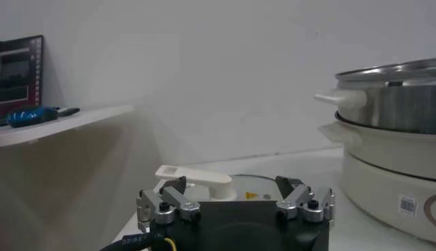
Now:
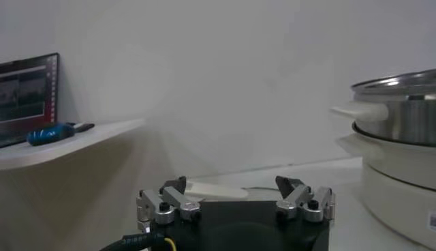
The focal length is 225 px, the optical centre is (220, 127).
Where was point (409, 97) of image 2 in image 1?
[389, 83]
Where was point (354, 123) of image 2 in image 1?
[337, 112]
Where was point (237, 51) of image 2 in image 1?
[227, 38]
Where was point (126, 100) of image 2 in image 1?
[113, 86]
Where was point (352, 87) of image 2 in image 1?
[337, 75]
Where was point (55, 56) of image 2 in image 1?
[39, 39]
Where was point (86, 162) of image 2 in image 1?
[73, 148]
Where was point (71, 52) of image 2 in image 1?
[56, 35]
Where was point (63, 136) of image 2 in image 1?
[45, 118]
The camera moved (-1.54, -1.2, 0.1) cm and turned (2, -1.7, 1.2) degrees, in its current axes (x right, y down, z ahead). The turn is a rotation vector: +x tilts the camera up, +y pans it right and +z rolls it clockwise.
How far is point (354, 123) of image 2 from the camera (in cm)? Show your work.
In image 1: (337, 112)
Lens distortion: small
Corrected for the turn = (337, 112) rotated by (-2, 1.7, -1.2) degrees = (345, 117)
Shift in x = 345 − 354 = -9 px, too small to triangulate
Estimated depth ≈ 39.0 cm
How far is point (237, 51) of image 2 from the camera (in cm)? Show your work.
In image 1: (227, 38)
Lens distortion: small
Corrected for the turn = (227, 38) rotated by (-2, 1.7, -1.2) degrees = (232, 47)
Shift in x = 232 − 237 = -5 px, too small to triangulate
Estimated depth ≈ 62.2 cm
